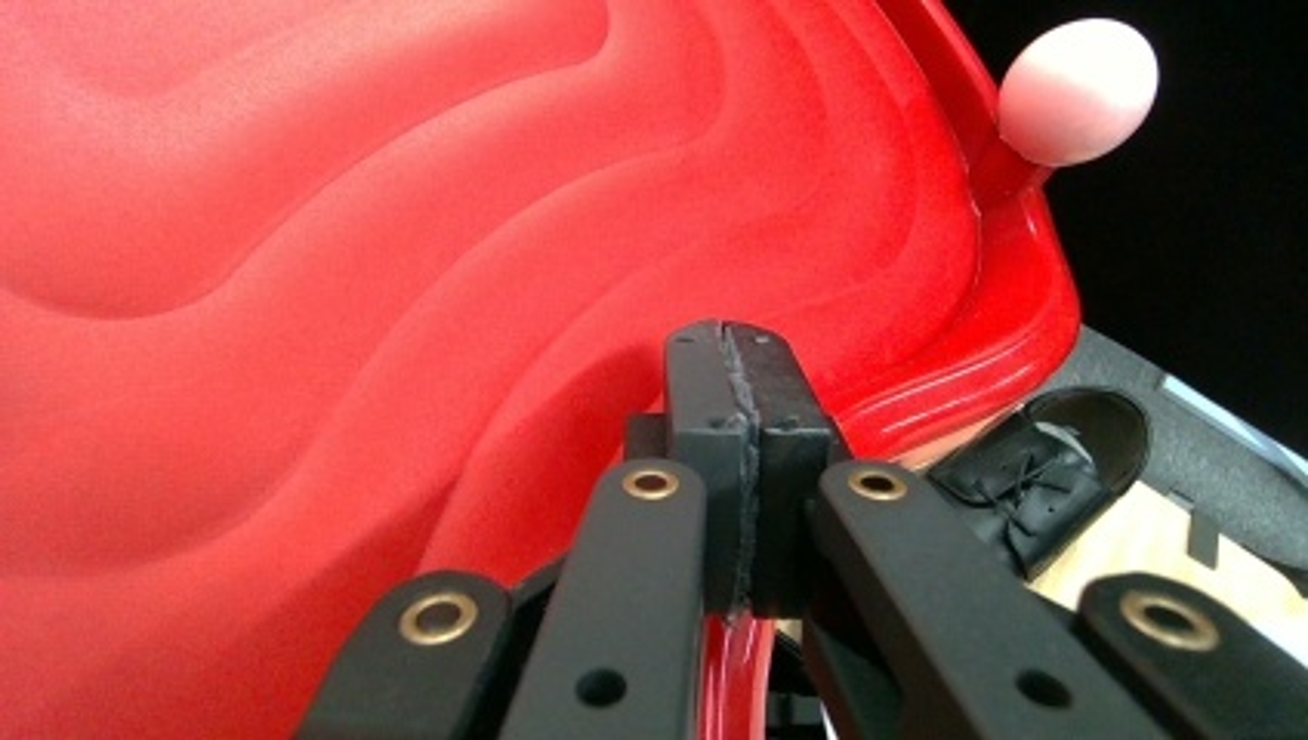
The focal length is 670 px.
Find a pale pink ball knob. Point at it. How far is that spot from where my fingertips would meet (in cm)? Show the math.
Where the fingertips would meet: pixel (715, 408), depth ≈ 11.2 cm
Pale pink ball knob: pixel (1078, 87), depth ≈ 14.5 cm
Forward = object depth - fingertip depth = 14.5 - 11.2 = 3.3 cm
Right of the fingertips ≈ 8.3 cm
Down from the fingertips ≈ -6.8 cm
Total distance = sqrt(forward^2 + right^2 + down^2) = sqrt(3.3^2 + 8.3^2 + (-6.8)^2) = 11.2 cm
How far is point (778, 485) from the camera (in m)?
0.081
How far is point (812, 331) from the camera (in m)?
0.138
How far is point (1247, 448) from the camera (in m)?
1.447
